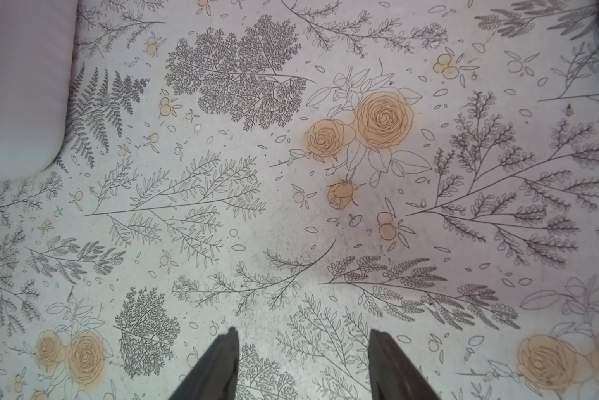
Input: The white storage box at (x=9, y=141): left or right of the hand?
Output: left
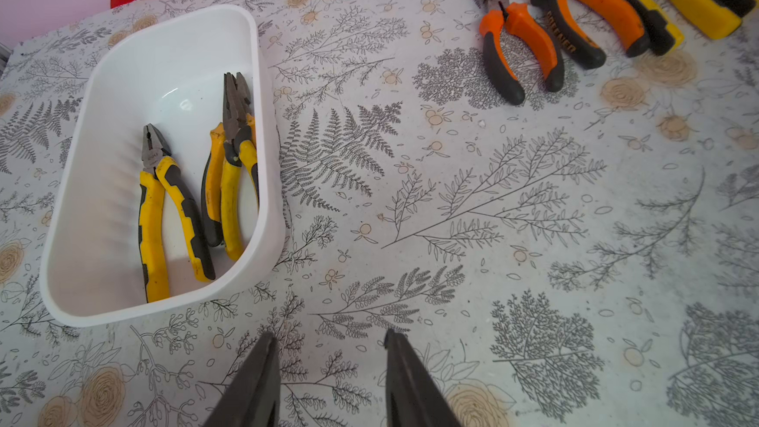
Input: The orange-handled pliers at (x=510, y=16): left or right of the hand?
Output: right
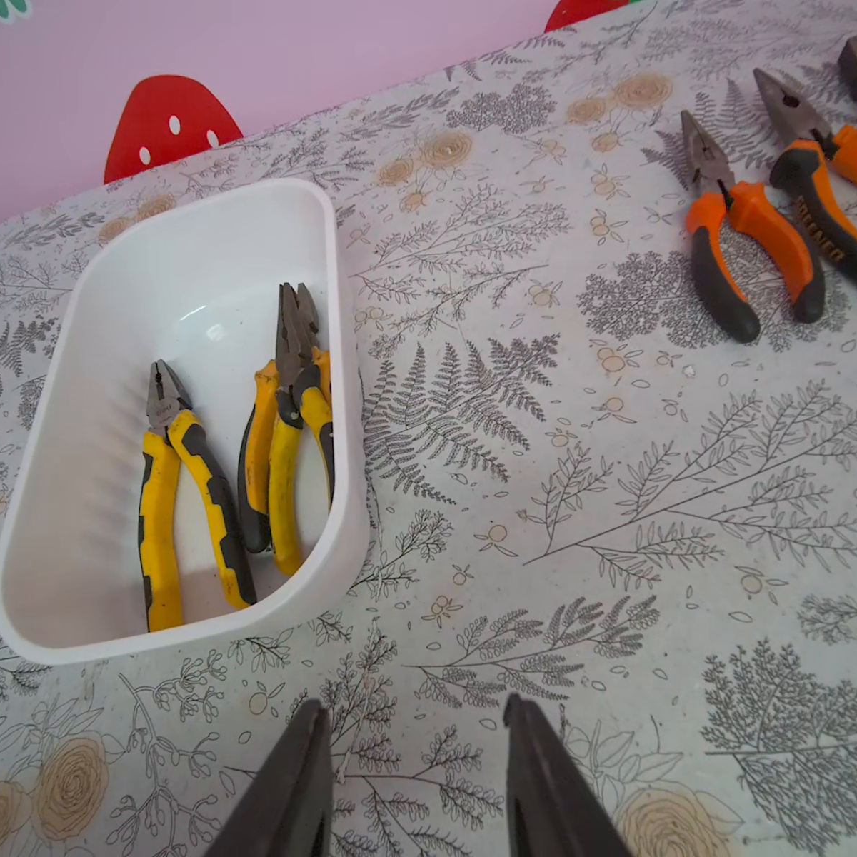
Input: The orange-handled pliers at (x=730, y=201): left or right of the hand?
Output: right
